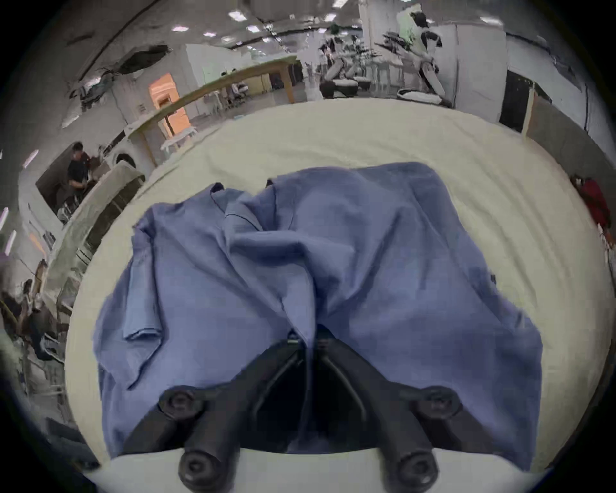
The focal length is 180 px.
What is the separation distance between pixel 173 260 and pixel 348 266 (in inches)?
6.74

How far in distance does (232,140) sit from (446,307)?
521 millimetres

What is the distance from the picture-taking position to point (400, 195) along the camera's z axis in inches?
5.93

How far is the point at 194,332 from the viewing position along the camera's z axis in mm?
115

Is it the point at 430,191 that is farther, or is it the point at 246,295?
the point at 430,191

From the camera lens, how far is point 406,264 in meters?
0.118

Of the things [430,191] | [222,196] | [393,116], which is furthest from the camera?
[393,116]

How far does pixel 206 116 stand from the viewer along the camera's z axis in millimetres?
4465

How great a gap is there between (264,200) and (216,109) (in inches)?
269.94

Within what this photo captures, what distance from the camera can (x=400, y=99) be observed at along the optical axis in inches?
61.89

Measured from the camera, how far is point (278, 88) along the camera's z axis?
5132 mm

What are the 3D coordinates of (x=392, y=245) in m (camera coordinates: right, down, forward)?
(0.063, -0.001, 0.128)

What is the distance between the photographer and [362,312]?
108mm

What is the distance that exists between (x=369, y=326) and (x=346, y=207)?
93 mm

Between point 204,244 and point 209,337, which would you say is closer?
point 209,337

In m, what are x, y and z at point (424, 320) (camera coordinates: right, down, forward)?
(0.075, 0.047, 0.096)

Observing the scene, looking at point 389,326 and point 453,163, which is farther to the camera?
point 453,163

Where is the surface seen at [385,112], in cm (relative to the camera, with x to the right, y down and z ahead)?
(21.0, -36.6, 38.1)

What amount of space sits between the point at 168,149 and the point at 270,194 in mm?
1297

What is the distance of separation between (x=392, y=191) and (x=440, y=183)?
6.3 centimetres

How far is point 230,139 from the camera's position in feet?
1.321

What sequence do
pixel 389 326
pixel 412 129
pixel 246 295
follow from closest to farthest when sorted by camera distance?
pixel 389 326
pixel 246 295
pixel 412 129

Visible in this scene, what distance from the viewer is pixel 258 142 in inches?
12.95
